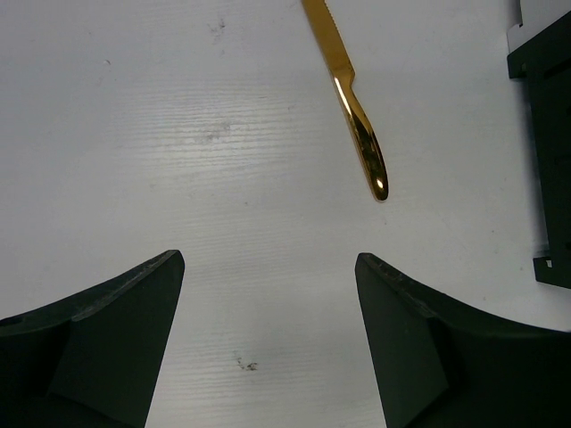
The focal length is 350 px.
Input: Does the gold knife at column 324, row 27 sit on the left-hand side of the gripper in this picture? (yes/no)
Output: No
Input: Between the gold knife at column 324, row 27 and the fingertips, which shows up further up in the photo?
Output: The gold knife at column 324, row 27
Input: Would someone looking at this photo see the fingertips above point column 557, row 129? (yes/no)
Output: No
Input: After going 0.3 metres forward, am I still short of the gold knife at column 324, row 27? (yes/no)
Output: No
